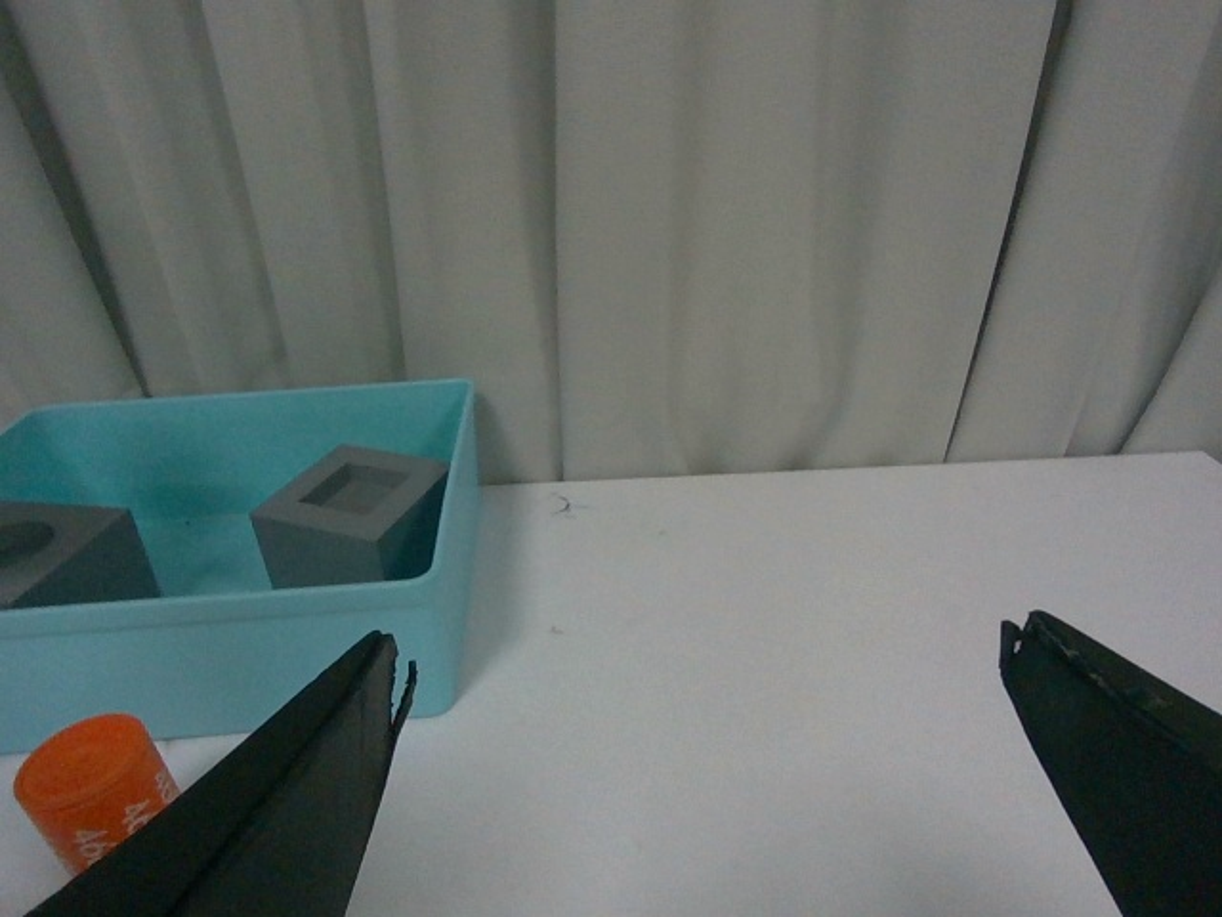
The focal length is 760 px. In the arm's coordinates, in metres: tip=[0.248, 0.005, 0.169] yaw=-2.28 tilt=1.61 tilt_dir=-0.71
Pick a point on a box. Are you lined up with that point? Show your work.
Box: pixel (201, 660)
Going straight down, the gripper lands: below the picture
Error right in the picture ≈ -0.218 m
Error up in the picture ≈ 0.207 m
Picture right, in the arm's axes = (cos(yaw), sin(yaw)) = (cos(-2.28), sin(-2.28)) = (-0.651, -0.759)
Picture up, in the arm's axes = (-sin(yaw), cos(yaw)) = (0.759, -0.651)
Move = error right × picture right + error up × picture up = -0.218 × (-0.651, -0.759) + 0.207 × (0.759, -0.651) = (0.299, 0.031) m
Goal = tip + move = (0.248, 0.005) + (0.299, 0.031) = (0.547, 0.036) m
Distance to move = √(0.299² + 0.031²) = 0.301 m
Lined up (within 0.02 m)? 0.301 ≥ 0.02, so no
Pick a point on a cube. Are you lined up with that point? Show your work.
Cube: pixel (354, 520)
Going straight down, the gripper lands: below the picture
Error right in the picture ≈ -0.163 m
Error up in the picture ≈ 0.293 m
Picture right, in the arm's axes = (cos(yaw), sin(yaw)) = (cos(-2.28), sin(-2.28)) = (-0.651, -0.759)
Picture up, in the arm's axes = (-sin(yaw), cos(yaw)) = (0.759, -0.651)
Move = error right × picture right + error up × picture up = -0.163 × (-0.651, -0.759) + 0.293 × (0.759, -0.651) = (0.329, -0.067) m
Goal = tip + move = (0.248, 0.005) + (0.329, -0.067) = (0.577, -0.062) m
Distance to move = √(0.329² + (-0.067)²) = 0.336 m
Lined up (within 0.02 m)? 0.336 ≥ 0.02, so no
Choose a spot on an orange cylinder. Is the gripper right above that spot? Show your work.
Orange cylinder: pixel (96, 782)
Going straight down, the gripper lands: below the picture
Error right in the picture ≈ -0.213 m
Error up in the picture ≈ 0.121 m
Picture right, in the arm's axes = (cos(yaw), sin(yaw)) = (cos(-2.28), sin(-2.28)) = (-0.651, -0.759)
Picture up, in the arm's axes = (-sin(yaw), cos(yaw)) = (0.759, -0.651)
Move = error right × picture right + error up × picture up = -0.213 × (-0.651, -0.759) + 0.121 × (0.759, -0.651) = (0.231, 0.083) m
Goal = tip + move = (0.248, 0.005) + (0.231, 0.083) = (0.479, 0.088) m
Distance to move = √(0.231² + 0.083²) = 0.245 m
Lined up (within 0.02 m)? 0.245 ≥ 0.02, so no
